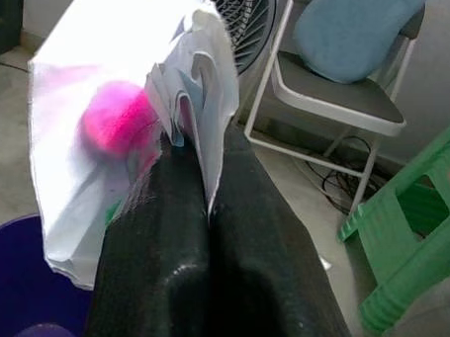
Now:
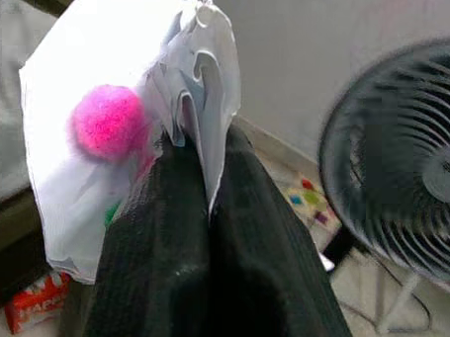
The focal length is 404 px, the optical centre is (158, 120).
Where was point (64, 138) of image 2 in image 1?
moved
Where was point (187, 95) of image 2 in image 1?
moved
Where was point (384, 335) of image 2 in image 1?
hidden
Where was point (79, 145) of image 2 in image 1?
moved
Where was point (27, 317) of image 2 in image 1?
out of view
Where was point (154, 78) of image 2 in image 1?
moved
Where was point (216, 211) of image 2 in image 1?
on the gripper
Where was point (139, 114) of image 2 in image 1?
moved
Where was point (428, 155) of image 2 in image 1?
out of view
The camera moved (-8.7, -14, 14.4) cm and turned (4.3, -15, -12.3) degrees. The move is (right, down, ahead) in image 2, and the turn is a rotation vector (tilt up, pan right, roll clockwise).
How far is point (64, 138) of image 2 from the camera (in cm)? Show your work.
Match in image 1: it moved, so can't triangulate
Depth ≈ 11.3 cm
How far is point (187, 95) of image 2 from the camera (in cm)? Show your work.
Match in image 1: it moved, so can't triangulate
Depth ≈ 9.1 cm
